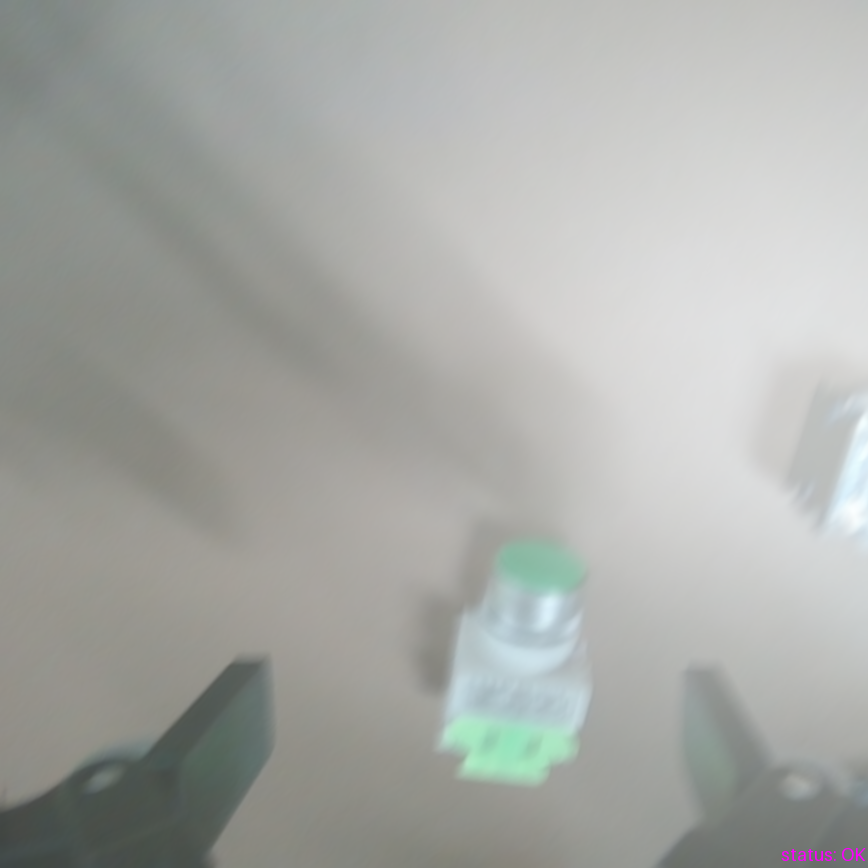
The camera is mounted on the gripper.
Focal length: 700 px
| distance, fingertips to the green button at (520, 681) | 0.023 m. |
